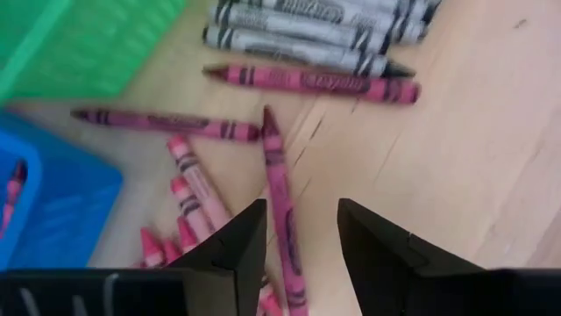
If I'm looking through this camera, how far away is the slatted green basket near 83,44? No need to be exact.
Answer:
Around 95 mm.
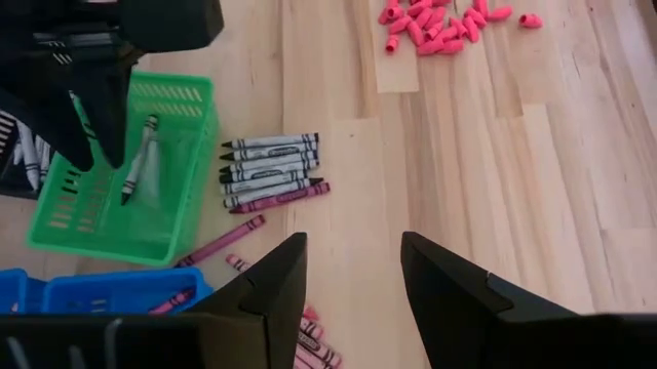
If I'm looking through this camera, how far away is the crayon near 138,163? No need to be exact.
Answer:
Around 306 mm.
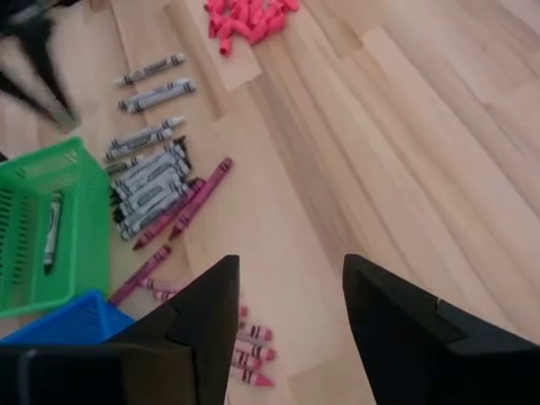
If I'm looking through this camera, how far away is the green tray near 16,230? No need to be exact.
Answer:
Around 357 mm.
